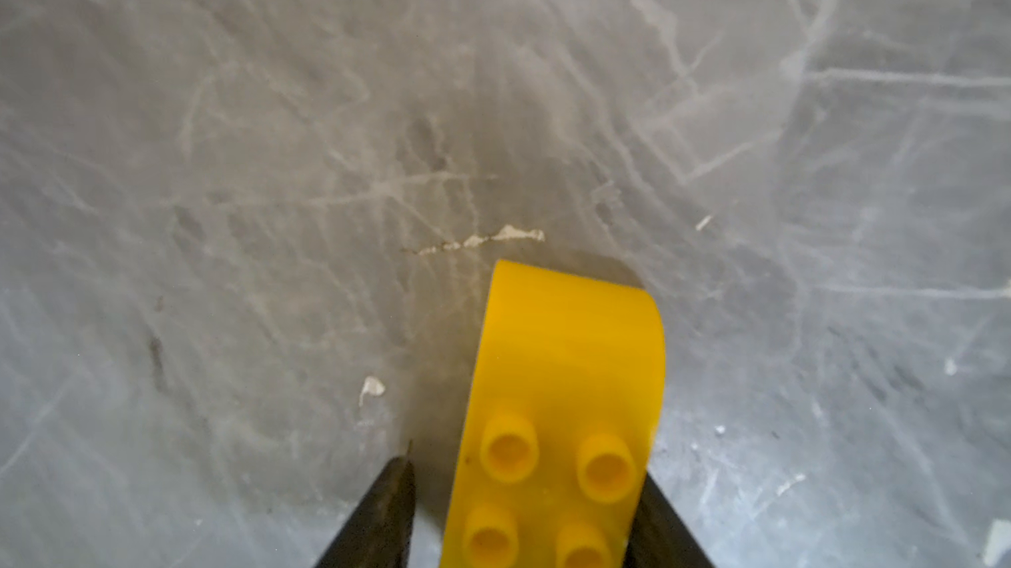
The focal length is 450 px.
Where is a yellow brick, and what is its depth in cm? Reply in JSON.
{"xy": [570, 367], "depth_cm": 7.1}
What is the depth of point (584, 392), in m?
0.072
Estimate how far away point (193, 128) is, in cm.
8.7
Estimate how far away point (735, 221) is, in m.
0.089
